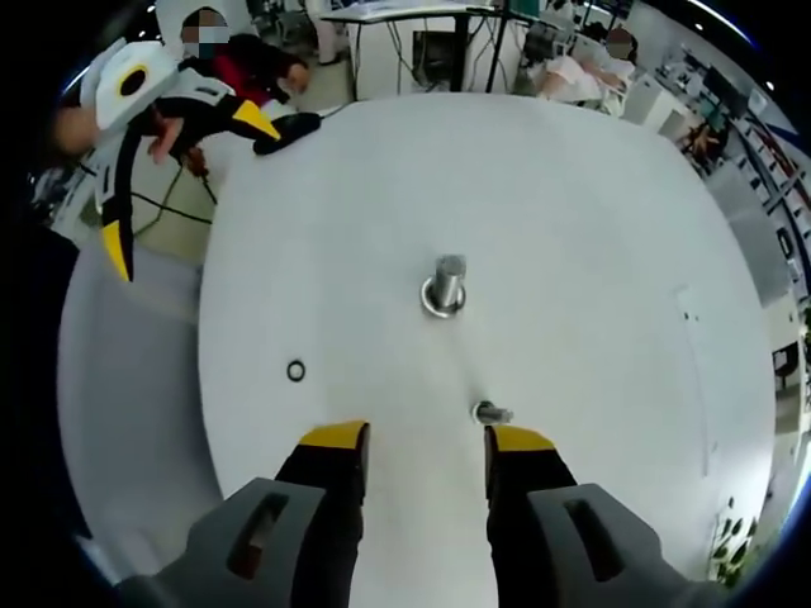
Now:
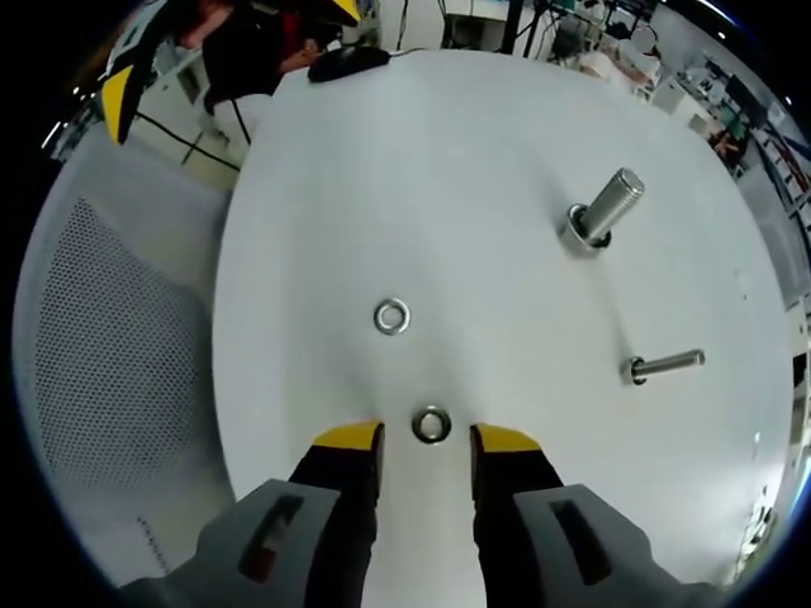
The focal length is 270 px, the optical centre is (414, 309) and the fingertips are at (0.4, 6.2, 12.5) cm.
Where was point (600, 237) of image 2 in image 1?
[449, 305]
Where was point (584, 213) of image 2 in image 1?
[436, 287]
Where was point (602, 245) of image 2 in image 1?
[458, 308]
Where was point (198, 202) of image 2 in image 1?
[173, 277]
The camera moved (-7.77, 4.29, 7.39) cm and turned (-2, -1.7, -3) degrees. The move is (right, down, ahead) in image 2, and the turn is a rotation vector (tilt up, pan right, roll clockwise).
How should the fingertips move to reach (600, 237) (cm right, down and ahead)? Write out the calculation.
Match in image 1: (449, 305)
Lens distortion: too large to triangulate
Depth by eye ≈ 13.3 cm
Right of the camera ≈ 11.4 cm
Down from the camera ≈ -4.4 cm
From the fingertips = (right, down, depth) - fingertips = (11.4, -4.4, 13.3) - (0.4, 6.2, 12.5) = (11.0, -10.6, 0.8) cm
Is that point where the fingertips would close? no
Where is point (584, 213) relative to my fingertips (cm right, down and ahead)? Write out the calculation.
Match in image 1: (436, 287)
Lens distortion: too large to triangulate
Depth by eye ≈ 13.5 cm
Right of the camera ≈ 10.5 cm
Down from the camera ≈ -5.9 cm
From the fingertips = (right, down, depth) - fingertips = (10.5, -5.9, 13.5) - (0.4, 6.2, 12.5) = (10.1, -12.1, 1.0) cm
Is that point where the fingertips would close? no
